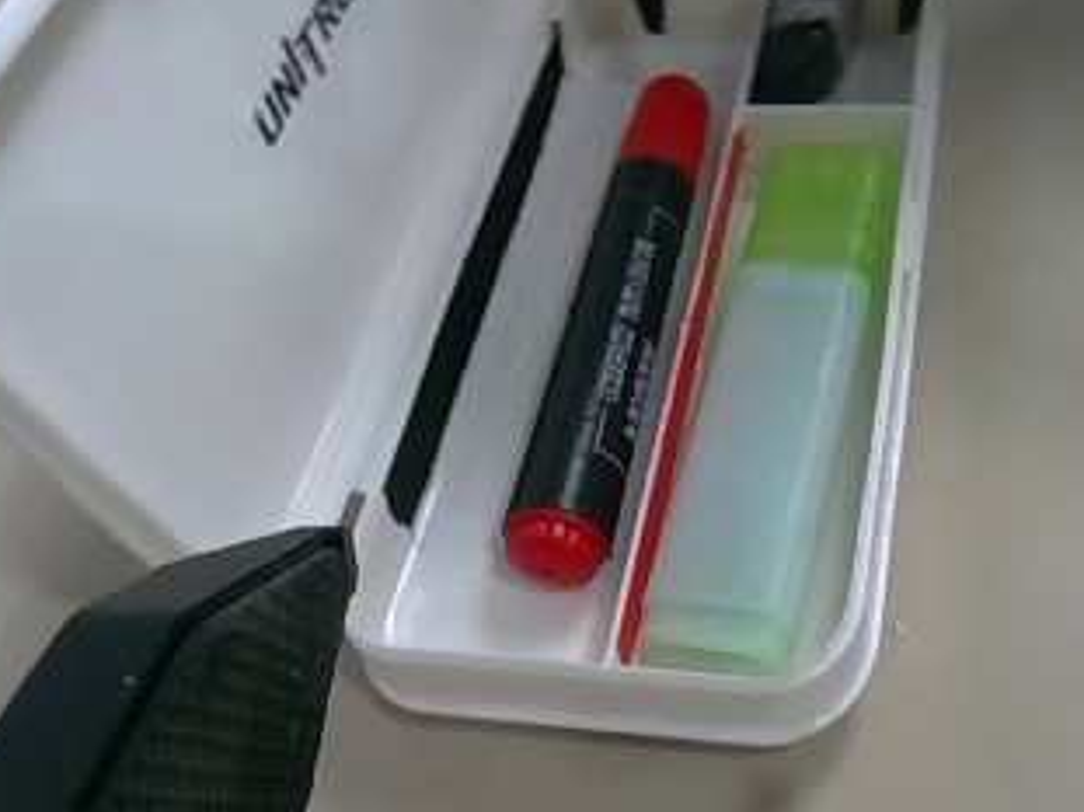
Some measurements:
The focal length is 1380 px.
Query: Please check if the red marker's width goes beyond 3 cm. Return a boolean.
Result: false
